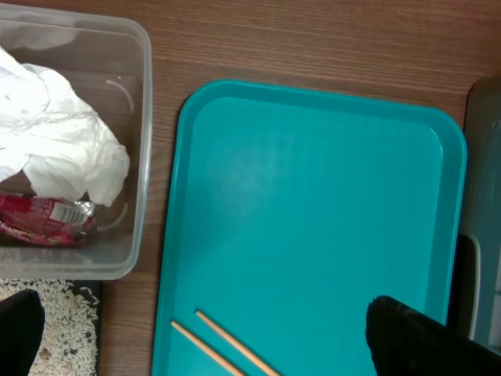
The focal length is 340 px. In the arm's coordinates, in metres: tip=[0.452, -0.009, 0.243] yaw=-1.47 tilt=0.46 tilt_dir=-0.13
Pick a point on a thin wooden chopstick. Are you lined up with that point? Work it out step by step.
Thin wooden chopstick: pixel (248, 354)
Where the gripper would land: (177, 221)
Gap right in the image ~ 0.075 m
Gap up in the image ~ -0.138 m
Image right, in the arm's axes = (cos(yaw), sin(yaw)) = (cos(-1.47), sin(-1.47)) = (0.101, -0.995)
Image up, in the arm's axes = (-sin(yaw), cos(yaw)) = (0.995, 0.101)
Move = gap right * image right + gap up * image up = 0.075 * (0.101, -0.995) + (-0.138) * (0.995, 0.101) = (-0.130, -0.089) m
Target = tip + move = (0.452, -0.009) + (-0.130, -0.089) = (0.322, -0.098) m
Length of the move = sqrt((-0.130)**2 + (-0.089)**2) = 0.158 m
Lined up (within 0.02 m)? 0.158 >= 0.02, so no
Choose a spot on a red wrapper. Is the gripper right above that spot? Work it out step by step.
Red wrapper: pixel (44, 220)
Where the gripper would land: (177, 221)
Gap right in the image ~ -0.123 m
Gap up in the image ~ 0.000 m
Image right, in the arm's axes = (cos(yaw), sin(yaw)) = (cos(-1.47), sin(-1.47)) = (0.101, -0.995)
Image up, in the arm's axes = (-sin(yaw), cos(yaw)) = (0.995, 0.101)
Move = gap right * image right + gap up * image up = -0.123 * (0.101, -0.995) + 0.000 * (0.995, 0.101) = (-0.012, 0.122) m
Target = tip + move = (0.452, -0.009) + (-0.012, 0.122) = (0.440, 0.113) m
Length of the move = sqrt((-0.012)**2 + 0.122**2) = 0.123 m
Lined up (within 0.02 m)? 0.123 >= 0.02, so no
